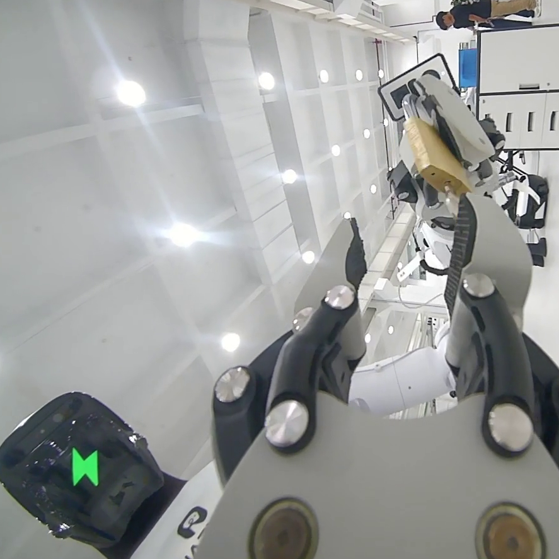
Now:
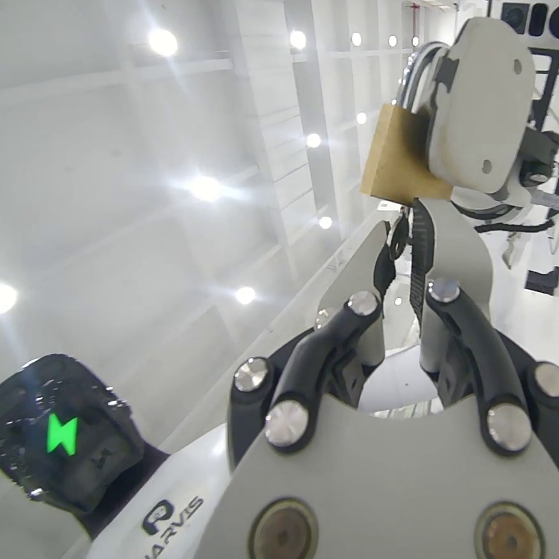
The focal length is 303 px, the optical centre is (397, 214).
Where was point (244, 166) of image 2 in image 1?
[221, 208]
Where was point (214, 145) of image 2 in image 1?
[190, 189]
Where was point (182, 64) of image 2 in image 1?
[151, 113]
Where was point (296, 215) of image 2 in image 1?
[278, 252]
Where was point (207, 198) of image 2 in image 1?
[185, 245]
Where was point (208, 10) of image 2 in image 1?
[175, 59]
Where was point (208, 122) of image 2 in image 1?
[182, 167]
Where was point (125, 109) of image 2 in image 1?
[96, 162]
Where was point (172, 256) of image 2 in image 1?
[153, 306]
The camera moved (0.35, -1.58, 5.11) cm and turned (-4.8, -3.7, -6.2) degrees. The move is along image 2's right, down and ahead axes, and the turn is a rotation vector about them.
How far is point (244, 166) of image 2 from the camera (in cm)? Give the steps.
Match in image 1: (221, 208)
Lens distortion: too large to triangulate
Depth ≈ 378.2 cm
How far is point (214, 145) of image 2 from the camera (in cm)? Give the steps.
Match in image 1: (190, 189)
Lens distortion: too large to triangulate
Depth ≈ 341.1 cm
